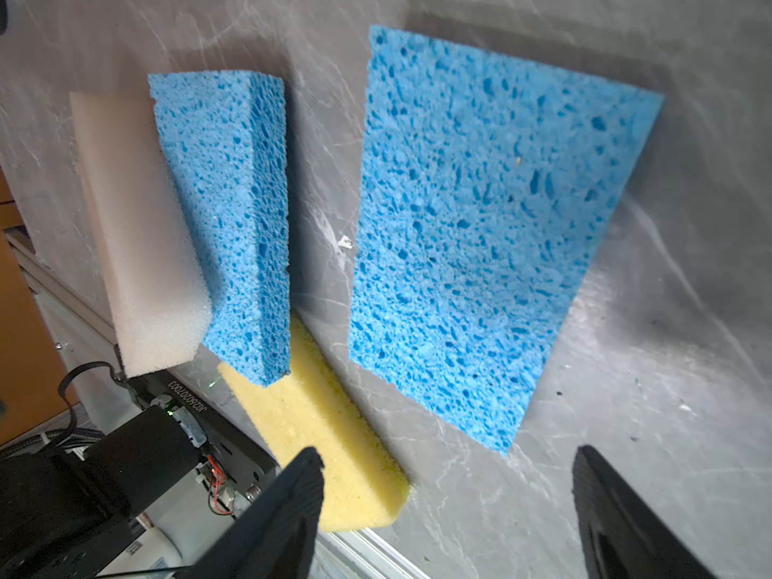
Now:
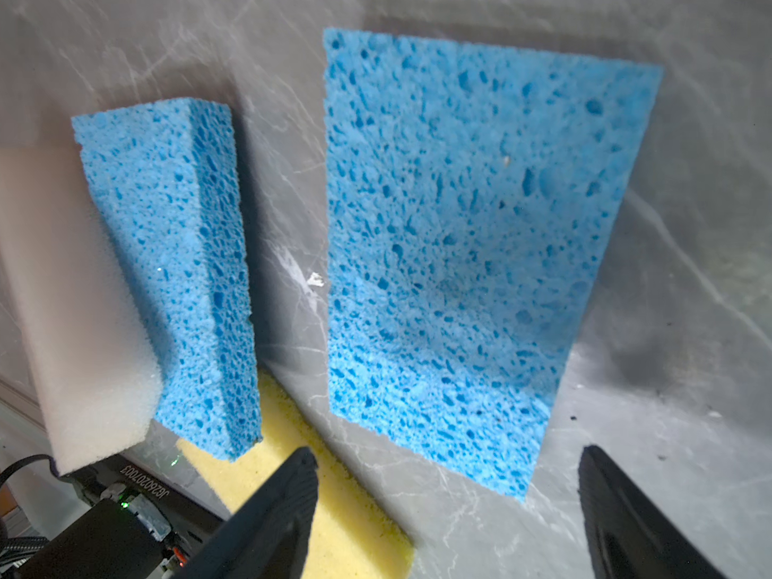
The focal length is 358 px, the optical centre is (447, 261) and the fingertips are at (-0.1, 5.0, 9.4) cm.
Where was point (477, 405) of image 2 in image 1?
[474, 369]
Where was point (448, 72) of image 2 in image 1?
[475, 76]
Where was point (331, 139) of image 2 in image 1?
[369, 122]
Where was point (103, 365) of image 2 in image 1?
[167, 292]
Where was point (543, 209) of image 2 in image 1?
[545, 207]
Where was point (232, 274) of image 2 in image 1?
[275, 229]
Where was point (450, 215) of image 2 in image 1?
[465, 202]
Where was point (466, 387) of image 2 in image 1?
[466, 353]
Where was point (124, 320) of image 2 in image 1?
[184, 257]
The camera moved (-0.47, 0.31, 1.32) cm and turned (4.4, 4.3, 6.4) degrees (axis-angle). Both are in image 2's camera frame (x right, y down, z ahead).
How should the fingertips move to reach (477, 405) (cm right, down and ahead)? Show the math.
In image 1: (474, 369)
Lens distortion: small
With the camera's turn undone = (474, 369) rotated by (-4.4, -4.3, -6.4) degrees = (461, 397)
Shift in x = 461 - 477 = -16 px
Pixels from centre = 461 - 447 = 14 px
Depth = (focal length × move right - pixels from centre × move ahead) / shift = (358 × (-0.47) - 14 × 1.32) / (-16) = (-168.26 - 18.48) / (-16) = -186.74 / (-16) = 11.7 cm
Right of the camera ≈ 1.0 cm
Down from the camera ≈ 4.4 cm
From the fingertips = (right, down, depth) - fingertips = (1.0, 4.4, 11.7) - (-0.1, 5.0, 9.4) = (1.1, -0.6, 2.3) cm
Is that point where the fingertips would close? no
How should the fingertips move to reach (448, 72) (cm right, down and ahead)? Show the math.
In image 1: (475, 76)
Lens distortion: small
With the camera's turn undone = (475, 76) rotated by (-4.4, -4.3, -6.4) degrees = (429, 109)
Shift in y = 109 - 72 = 37 px
Pixels from centre = 109 - 261 = -152 px
Depth = (focal length × move down - pixels from centre × move ahead) / shift = (358 × 0.31 - (-152) × 1.32) / 37 = (110.98 - (-200.64)) / 37 = 311.62 / 37 = 8.4 cm
Right of the camera ≈ 0.0 cm
Down from the camera ≈ -4.2 cm
From the fingertips = (right, down, depth) - fingertips = (0.0, -4.2, 8.4) - (-0.1, 5.0, 9.4) = (0.1, -9.2, -1.0) cm
Is that point where the fingertips would close? no
